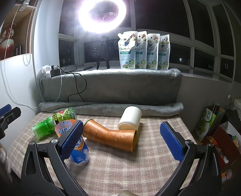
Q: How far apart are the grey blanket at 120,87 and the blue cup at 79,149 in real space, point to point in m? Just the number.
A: 0.306
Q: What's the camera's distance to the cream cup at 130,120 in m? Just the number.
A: 0.292
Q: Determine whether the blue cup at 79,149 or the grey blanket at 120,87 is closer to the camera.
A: blue cup
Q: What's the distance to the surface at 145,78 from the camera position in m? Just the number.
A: 0.395
